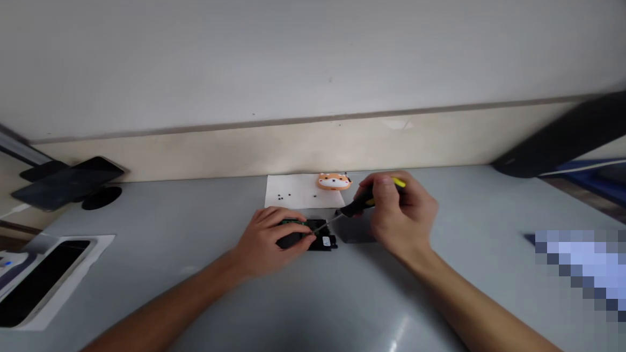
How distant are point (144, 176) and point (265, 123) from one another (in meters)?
0.392

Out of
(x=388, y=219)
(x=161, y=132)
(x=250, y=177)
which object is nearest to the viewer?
(x=388, y=219)

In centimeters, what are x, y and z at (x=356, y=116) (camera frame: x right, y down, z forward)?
(7.7, -14.7, 33.4)

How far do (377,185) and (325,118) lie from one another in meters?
0.202

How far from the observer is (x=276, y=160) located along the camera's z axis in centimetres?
38.4

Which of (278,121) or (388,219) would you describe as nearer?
(388,219)

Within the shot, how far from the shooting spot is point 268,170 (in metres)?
0.409

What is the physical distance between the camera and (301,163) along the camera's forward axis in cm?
40.3

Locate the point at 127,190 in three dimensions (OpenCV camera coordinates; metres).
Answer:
(-0.501, 0.056, 0.354)

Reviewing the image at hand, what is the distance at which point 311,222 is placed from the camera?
0.329 m

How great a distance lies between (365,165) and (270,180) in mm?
230

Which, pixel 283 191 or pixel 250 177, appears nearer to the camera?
pixel 283 191

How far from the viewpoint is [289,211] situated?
27.2 cm

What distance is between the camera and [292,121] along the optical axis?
1.009 ft

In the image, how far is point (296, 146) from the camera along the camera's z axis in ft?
1.182

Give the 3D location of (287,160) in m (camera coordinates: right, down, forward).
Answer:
(-0.060, -0.048, 0.390)

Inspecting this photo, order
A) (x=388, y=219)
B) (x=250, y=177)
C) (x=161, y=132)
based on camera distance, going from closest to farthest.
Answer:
1. (x=388, y=219)
2. (x=161, y=132)
3. (x=250, y=177)

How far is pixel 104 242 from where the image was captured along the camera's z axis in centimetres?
25.5

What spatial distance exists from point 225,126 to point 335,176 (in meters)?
0.272

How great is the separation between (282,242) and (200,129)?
0.306m

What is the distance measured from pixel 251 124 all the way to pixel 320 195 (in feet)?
0.808

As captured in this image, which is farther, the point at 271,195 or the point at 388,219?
the point at 271,195

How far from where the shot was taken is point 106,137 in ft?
0.854
